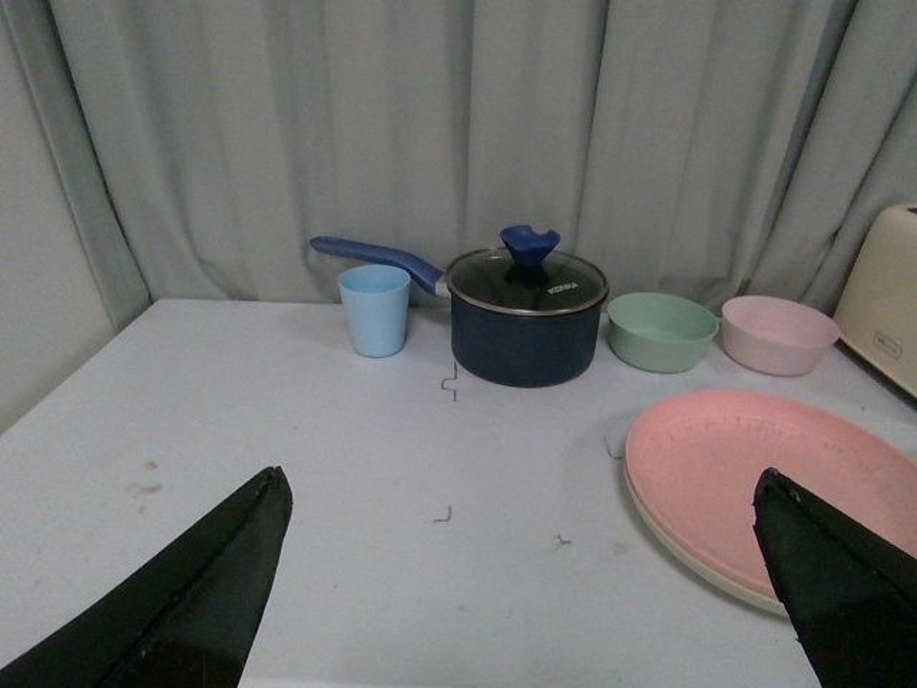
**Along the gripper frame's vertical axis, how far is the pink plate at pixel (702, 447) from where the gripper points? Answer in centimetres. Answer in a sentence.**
The up/down move of the end effector in its own frame that lines it up with the pink plate at pixel (702, 447) is 25.1 centimetres down.

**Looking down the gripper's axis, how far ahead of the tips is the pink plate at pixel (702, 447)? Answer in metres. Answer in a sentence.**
In the pointing direction, the distance still to close between the jaws and the pink plate at pixel (702, 447) is 0.311 metres.

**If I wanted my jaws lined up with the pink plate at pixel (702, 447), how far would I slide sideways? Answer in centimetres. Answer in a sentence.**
The lateral shift required before the jaws line up with the pink plate at pixel (702, 447) is 20.5 centimetres to the right.

